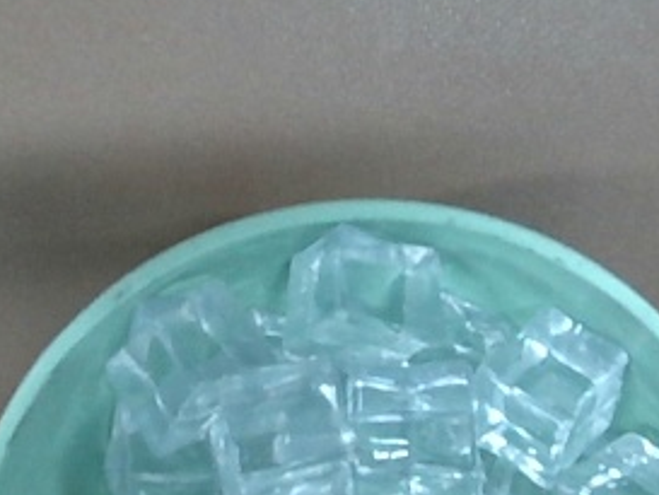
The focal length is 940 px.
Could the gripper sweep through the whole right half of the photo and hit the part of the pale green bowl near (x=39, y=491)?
no

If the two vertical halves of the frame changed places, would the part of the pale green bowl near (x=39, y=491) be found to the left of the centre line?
no

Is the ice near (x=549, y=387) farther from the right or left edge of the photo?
left

